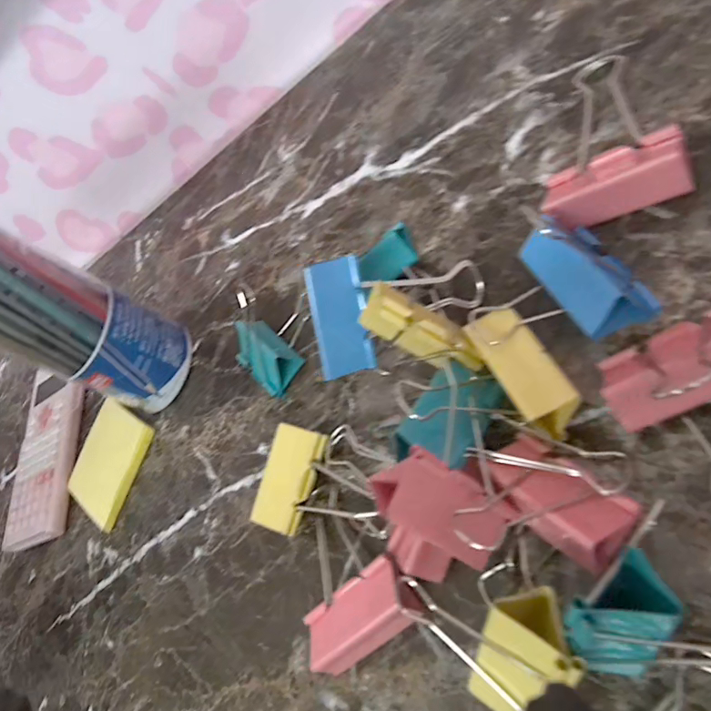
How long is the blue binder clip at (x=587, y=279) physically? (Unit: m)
about 0.050 metres
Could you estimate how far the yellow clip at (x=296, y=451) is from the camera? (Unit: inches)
about 12.5 inches
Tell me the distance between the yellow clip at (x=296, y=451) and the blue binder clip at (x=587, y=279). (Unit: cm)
about 15.4 centimetres
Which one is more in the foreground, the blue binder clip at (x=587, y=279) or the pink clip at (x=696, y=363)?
the pink clip
